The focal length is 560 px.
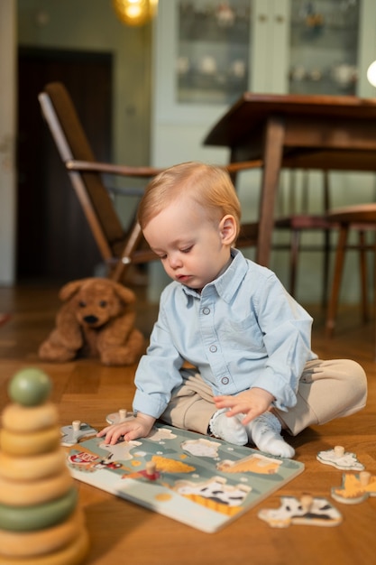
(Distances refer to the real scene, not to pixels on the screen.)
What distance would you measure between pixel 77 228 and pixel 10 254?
4.35 ft

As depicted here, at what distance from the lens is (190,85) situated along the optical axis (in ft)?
11.3

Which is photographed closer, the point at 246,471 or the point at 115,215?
the point at 246,471

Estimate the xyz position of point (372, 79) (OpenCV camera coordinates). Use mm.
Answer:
(679, -744, 2045)

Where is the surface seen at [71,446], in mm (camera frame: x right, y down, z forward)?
(-201, 283, 963)

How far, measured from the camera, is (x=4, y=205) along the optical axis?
173 inches

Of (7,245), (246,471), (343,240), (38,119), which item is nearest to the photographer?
(246,471)

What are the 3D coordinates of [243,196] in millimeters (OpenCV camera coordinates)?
(334, -522, 3375)

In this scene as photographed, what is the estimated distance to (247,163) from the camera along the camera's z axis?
1905mm

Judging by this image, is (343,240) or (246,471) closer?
(246,471)

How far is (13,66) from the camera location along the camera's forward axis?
14.1 feet

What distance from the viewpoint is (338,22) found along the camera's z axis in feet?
11.5

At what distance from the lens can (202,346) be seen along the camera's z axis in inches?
42.0

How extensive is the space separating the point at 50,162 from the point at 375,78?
4098mm

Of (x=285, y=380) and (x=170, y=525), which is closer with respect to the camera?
(x=170, y=525)

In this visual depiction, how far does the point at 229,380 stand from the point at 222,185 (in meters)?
0.36

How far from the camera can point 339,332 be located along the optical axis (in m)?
2.32

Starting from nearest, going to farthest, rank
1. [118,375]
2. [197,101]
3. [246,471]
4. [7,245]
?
[246,471], [118,375], [197,101], [7,245]

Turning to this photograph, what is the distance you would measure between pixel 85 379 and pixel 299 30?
2.82 m

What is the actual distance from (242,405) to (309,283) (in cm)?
274

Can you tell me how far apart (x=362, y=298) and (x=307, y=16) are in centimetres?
188

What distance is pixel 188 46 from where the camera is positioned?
11.3 ft

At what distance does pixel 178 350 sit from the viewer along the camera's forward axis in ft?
3.61
